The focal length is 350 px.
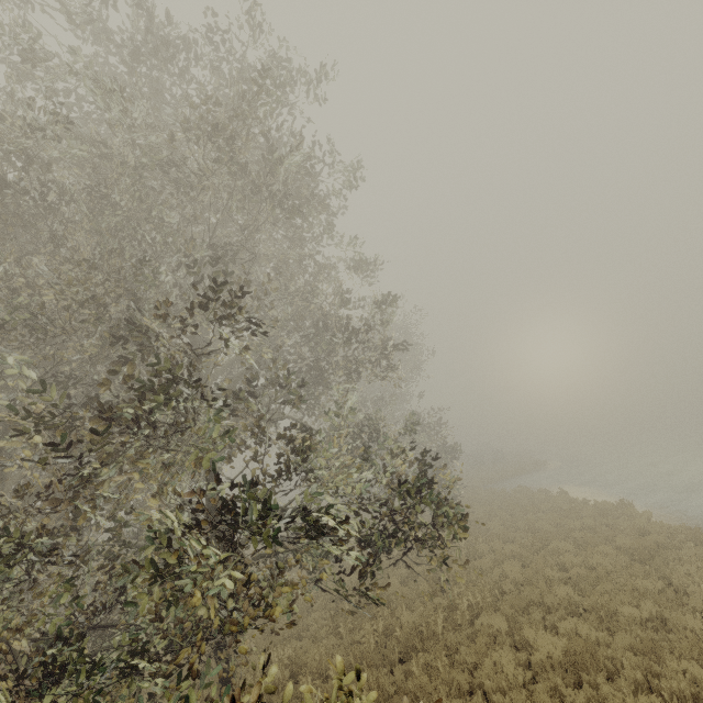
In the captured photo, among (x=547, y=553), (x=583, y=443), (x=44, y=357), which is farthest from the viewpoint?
(x=583, y=443)

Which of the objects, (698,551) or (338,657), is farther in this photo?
(698,551)

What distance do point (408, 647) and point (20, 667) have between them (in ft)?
25.3

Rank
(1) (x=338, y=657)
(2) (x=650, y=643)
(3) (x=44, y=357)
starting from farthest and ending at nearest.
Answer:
(2) (x=650, y=643)
(3) (x=44, y=357)
(1) (x=338, y=657)

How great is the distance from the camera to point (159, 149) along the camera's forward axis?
7590 mm

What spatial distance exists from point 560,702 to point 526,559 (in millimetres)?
6782

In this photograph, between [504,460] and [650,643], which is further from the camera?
[504,460]

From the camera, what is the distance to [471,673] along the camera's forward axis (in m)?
7.71

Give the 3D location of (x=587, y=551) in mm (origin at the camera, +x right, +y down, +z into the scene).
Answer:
(7997, 6804, 11930)

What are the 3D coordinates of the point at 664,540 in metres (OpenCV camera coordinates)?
(10.15, 6.15, 11.41)

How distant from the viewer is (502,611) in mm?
9531

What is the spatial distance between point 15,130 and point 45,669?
24.9ft

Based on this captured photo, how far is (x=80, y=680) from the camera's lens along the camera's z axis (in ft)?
12.9

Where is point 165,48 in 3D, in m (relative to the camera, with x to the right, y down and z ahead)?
(-3.90, -6.34, 7.36)

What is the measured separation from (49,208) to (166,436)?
494cm

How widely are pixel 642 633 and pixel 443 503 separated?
4.66 meters

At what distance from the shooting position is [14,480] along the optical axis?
23.2 ft

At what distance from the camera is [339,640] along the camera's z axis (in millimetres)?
9648

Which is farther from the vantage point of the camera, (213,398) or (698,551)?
(698,551)

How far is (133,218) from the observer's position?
7.57 metres
